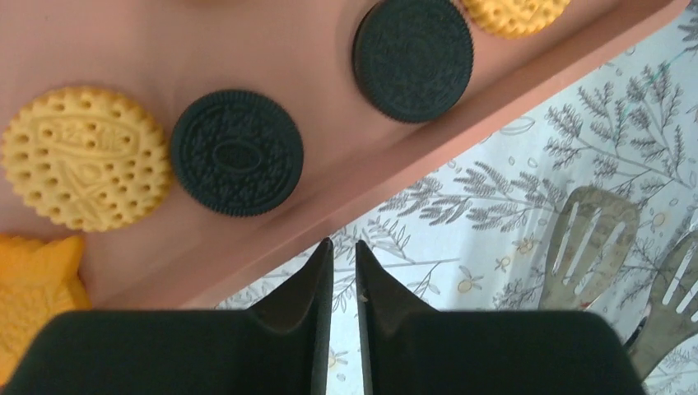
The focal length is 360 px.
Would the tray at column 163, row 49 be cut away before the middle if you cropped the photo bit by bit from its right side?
no
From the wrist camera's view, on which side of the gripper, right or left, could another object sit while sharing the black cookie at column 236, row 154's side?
left
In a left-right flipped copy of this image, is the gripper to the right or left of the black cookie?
left
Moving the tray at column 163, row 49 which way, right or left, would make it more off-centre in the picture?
left
